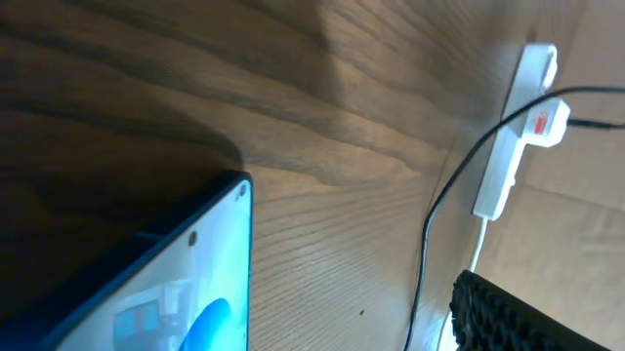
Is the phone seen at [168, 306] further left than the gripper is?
Yes
